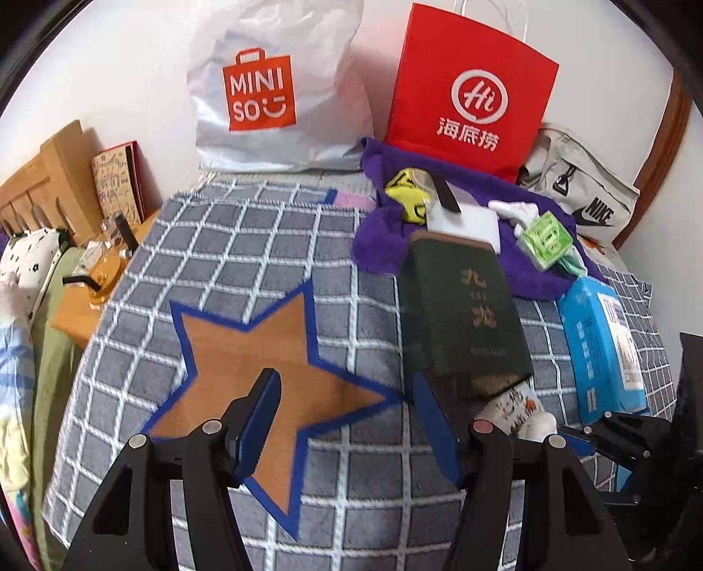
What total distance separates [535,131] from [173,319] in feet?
1.710

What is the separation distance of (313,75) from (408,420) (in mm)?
326

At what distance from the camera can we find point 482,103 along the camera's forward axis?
0.857 feet

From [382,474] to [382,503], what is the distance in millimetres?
21

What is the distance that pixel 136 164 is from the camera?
0.427 m

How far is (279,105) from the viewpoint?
0.227 m

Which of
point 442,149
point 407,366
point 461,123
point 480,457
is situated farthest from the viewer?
point 442,149

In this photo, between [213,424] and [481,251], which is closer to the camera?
[213,424]

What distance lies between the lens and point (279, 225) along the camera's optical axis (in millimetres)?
273

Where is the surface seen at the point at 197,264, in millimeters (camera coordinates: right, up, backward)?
(-146, 40, -232)

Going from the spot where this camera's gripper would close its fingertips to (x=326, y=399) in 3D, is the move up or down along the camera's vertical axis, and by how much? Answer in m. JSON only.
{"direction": "down", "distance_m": 0.030}

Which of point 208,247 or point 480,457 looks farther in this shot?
point 208,247

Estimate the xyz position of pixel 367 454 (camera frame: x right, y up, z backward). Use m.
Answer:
(0.013, -0.099, -0.160)

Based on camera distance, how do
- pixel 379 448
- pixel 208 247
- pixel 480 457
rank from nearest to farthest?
pixel 480 457, pixel 379 448, pixel 208 247

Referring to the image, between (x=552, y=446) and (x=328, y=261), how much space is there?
22.5 cm

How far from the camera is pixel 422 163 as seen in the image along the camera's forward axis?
34.3cm

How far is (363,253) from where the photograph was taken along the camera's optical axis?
0.779ft

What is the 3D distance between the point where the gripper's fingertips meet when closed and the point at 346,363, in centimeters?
6.6

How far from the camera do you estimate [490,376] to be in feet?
0.456

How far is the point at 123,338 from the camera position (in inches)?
6.73

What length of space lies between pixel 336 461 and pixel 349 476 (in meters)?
0.014

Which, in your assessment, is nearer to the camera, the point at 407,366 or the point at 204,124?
the point at 407,366

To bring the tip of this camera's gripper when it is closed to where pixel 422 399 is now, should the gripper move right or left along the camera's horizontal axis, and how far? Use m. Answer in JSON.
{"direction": "right", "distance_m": 0.031}

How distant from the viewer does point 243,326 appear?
202mm

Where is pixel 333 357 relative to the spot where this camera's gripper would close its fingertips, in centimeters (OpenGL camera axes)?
(-1.0, -0.4, -6.8)

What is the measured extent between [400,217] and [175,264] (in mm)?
238

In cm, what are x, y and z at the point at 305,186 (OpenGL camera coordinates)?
(-5.2, 14.9, -31.2)
